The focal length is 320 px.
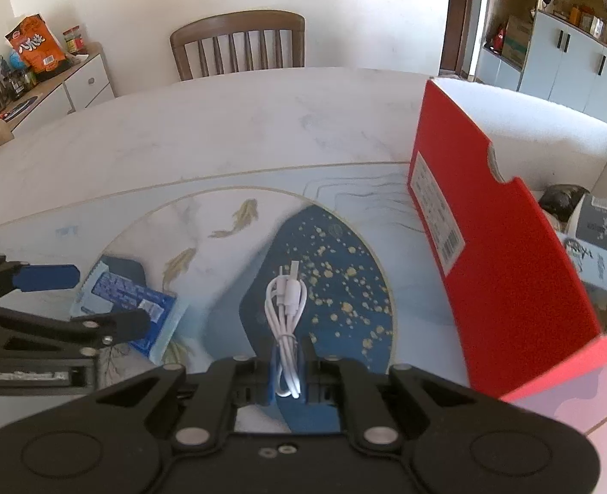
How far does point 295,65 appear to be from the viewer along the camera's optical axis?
3.177 ft

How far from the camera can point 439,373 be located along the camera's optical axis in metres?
0.17

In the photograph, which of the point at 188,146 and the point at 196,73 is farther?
the point at 196,73

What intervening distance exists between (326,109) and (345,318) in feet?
0.93

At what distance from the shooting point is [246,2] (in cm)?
82.8

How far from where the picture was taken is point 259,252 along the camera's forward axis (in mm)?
237

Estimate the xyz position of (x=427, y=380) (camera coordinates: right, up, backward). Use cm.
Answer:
(3.4, -3.5, -7.6)

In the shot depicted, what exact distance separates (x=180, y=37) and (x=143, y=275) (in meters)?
0.98

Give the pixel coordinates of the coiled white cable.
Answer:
(287, 303)

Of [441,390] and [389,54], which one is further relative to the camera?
[389,54]

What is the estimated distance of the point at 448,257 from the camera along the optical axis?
0.679 feet

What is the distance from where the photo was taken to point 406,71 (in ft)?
3.53

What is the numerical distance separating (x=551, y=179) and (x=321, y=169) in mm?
259

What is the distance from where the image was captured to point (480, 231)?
0.17m

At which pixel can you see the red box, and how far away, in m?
(505, 251), 0.139 m

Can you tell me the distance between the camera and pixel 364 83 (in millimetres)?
440

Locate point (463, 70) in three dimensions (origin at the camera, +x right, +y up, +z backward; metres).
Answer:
(1.519, 1.689, -2.409)

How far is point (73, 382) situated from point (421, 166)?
26.6cm

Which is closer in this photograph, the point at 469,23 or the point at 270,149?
the point at 270,149
